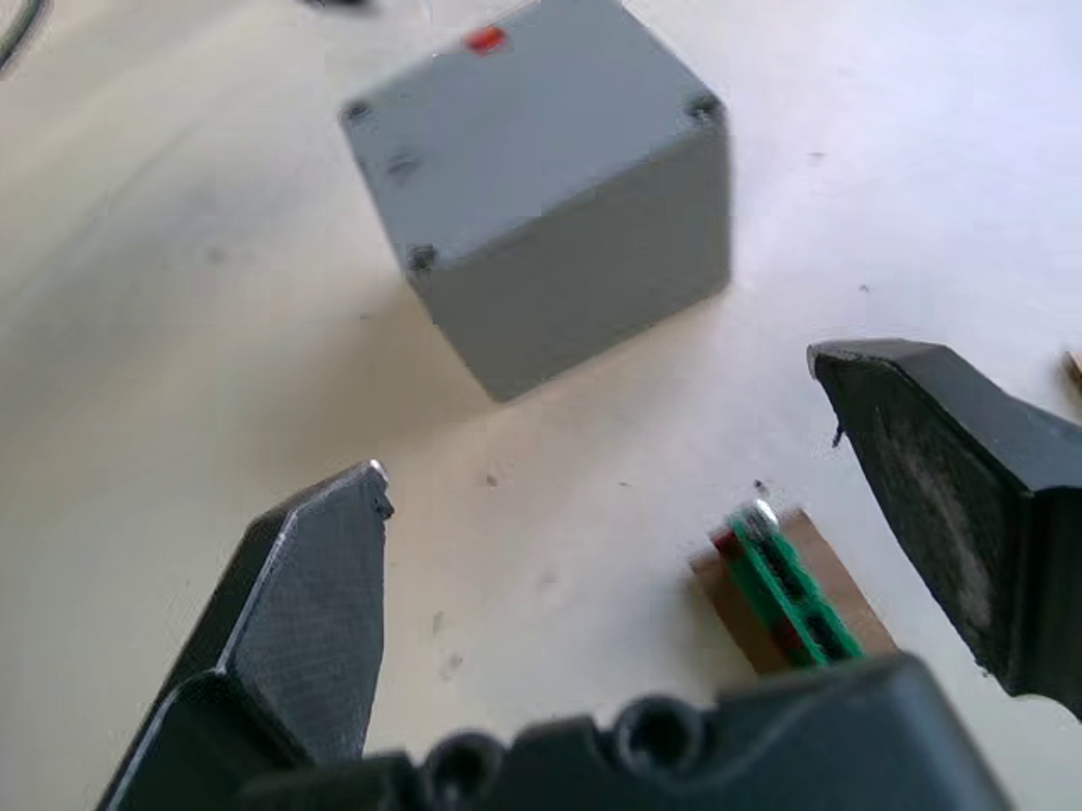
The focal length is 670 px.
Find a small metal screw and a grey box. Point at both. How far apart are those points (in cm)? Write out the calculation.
Small metal screw: at (704, 108), depth ≈ 14.7 cm
Grey box: at (546, 164), depth ≈ 15.0 cm
Offset across the image ≈ 3.7 cm
Depth offset = 15.0 - 14.7 = 0.3 cm
Straight-line distance = sqrt(offset across the image^2 + depth offset^2) = sqrt(3.7^2 + 0.3^2) = 3.7 cm
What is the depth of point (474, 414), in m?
0.19
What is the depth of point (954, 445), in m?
0.07
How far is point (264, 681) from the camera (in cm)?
6.6
